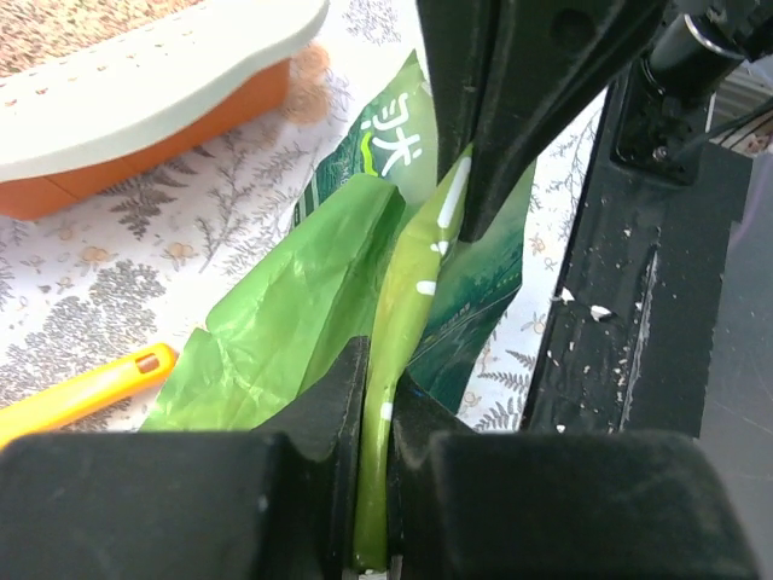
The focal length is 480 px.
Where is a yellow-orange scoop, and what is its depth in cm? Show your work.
Position in the image: (100, 387)
Endpoints: (77, 376), (92, 411)
Apparent span = √((92 − 77)² + (411 − 376)²) = 38 px
Actual span ≈ 2.3 cm
Depth = focal length × actual span ÷ apparent span = 480 × 2.3 ÷ 38 = 29.1 cm
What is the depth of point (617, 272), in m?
0.362
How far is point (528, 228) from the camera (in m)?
0.363
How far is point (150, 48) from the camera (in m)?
0.253
